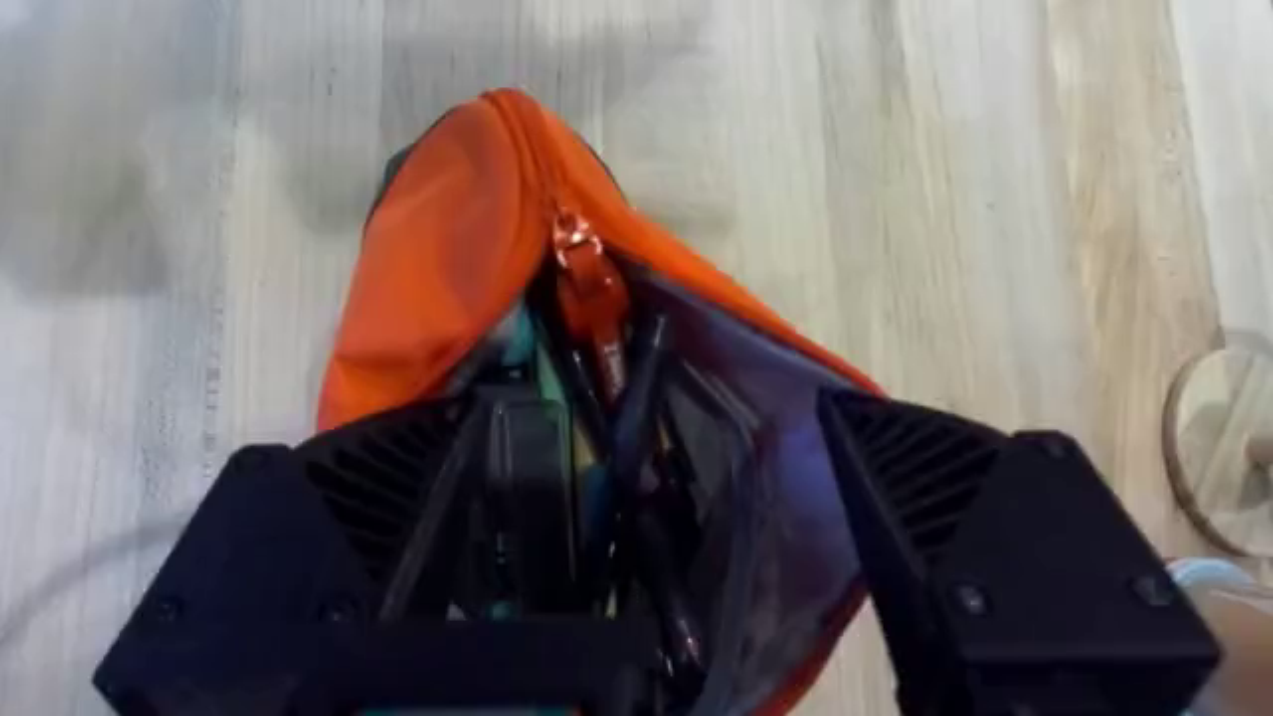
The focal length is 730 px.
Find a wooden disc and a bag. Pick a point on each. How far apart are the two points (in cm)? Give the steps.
Wooden disc: at (1218, 418), depth ≈ 35.0 cm
Bag: at (498, 179), depth ≈ 21.2 cm
Offset across the image ≈ 32.9 cm
Depth offset = 35.0 - 21.2 = 13.8 cm
Straight-line distance = sqrt(offset across the image^2 + depth offset^2) = sqrt(32.9^2 + 13.8^2) = 35.7 cm
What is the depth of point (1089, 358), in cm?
34.2
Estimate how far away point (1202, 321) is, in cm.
37.0
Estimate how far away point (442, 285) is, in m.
0.210
